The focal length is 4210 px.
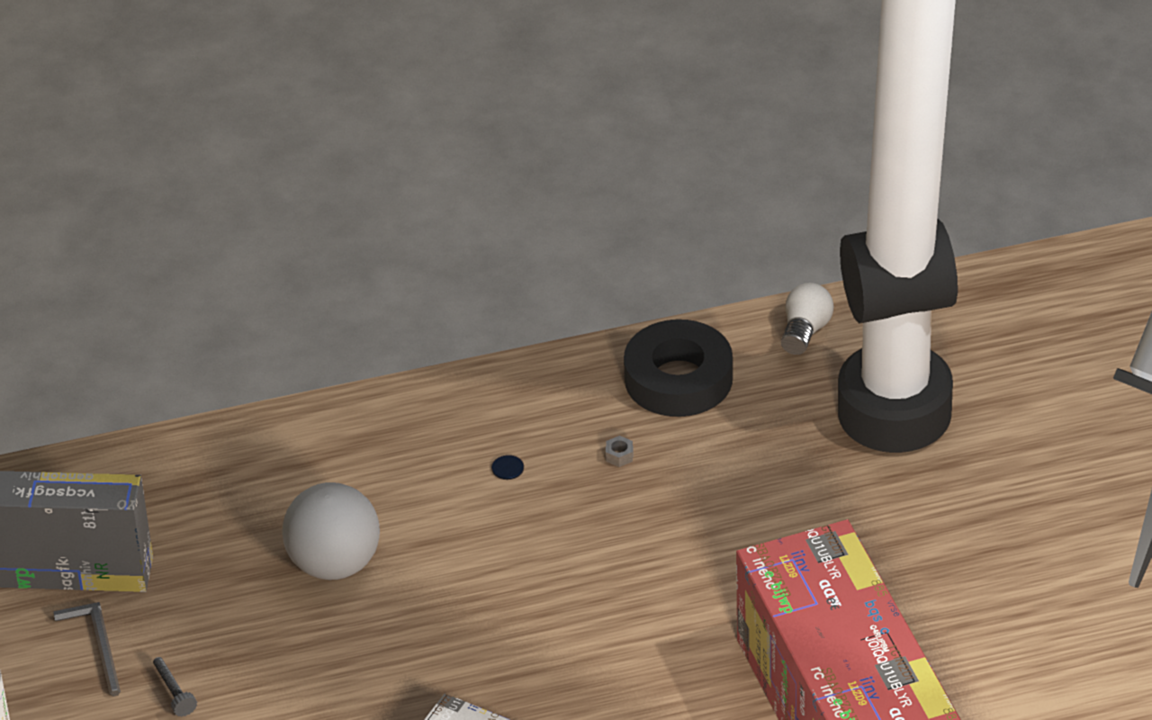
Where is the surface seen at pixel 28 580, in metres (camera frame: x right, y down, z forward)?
(-0.320, 0.129, 2.464)

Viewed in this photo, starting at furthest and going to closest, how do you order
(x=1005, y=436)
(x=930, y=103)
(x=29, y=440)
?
(x=29, y=440)
(x=1005, y=436)
(x=930, y=103)

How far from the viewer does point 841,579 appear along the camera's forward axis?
7.708 ft

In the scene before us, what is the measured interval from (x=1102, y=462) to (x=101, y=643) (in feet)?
1.980

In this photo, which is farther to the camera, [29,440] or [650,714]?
[29,440]

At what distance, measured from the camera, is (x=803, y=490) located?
8.223ft

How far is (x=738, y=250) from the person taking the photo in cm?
360.1

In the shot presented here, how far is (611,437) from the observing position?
2.544 meters

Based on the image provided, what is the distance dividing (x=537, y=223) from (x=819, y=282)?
253mm

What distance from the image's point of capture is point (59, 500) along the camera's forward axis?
2422 millimetres

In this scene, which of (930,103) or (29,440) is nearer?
(930,103)

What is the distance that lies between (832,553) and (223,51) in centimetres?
157.4

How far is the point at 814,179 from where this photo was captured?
12.021ft

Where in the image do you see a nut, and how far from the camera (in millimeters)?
[616,446], 2534 millimeters

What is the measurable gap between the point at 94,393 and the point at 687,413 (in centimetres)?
105.5

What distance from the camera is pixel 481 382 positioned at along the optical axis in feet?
8.474

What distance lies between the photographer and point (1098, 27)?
380.1 cm

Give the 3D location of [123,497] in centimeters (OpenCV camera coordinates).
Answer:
(-26.0, 7.9, 242.3)
